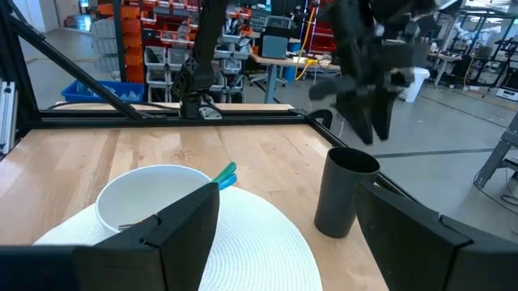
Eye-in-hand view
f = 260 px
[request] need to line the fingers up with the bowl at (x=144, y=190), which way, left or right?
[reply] left
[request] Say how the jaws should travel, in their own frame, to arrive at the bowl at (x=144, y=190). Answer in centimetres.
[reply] left 18.3 cm / down 14.2 cm / forward 24.7 cm
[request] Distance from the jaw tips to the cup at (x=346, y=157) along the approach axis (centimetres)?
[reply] roughly 28.4 cm
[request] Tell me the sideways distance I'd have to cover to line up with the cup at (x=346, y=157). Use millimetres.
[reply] right 125 mm
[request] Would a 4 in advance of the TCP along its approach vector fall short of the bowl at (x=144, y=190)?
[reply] yes
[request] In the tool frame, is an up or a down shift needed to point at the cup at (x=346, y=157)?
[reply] down
